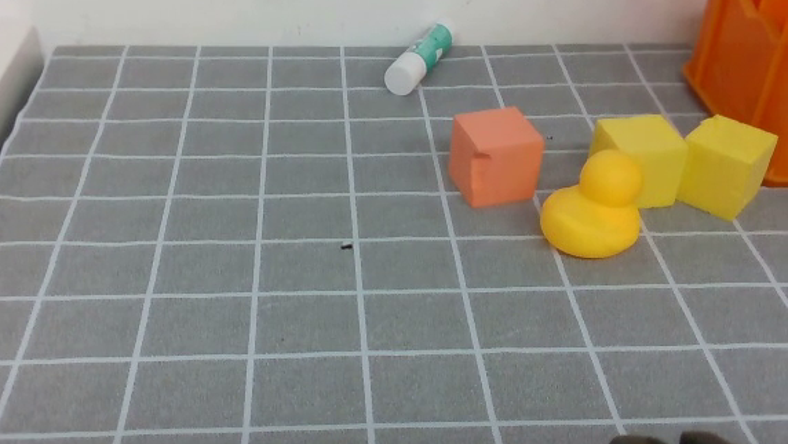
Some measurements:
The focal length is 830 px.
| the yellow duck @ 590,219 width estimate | 1.6 in |
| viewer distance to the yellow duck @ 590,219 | 15.8 in |
